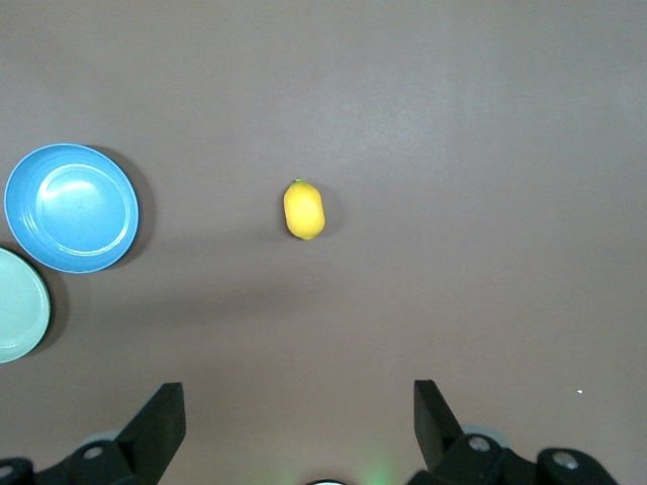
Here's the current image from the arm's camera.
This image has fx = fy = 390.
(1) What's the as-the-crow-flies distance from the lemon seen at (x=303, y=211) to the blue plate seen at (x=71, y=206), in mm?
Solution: 368 mm
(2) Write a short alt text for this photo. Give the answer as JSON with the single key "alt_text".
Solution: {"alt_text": "A yellow lemon and two plates, one blue and one pale green, on a plain grey surface, with black gripper fingers at the bottom edge."}
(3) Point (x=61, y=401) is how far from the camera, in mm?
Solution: 673 mm
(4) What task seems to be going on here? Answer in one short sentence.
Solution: A gripper seems to be getting ready to pick up the lemon, perhaps to put it on a plate.
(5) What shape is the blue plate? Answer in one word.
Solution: Round
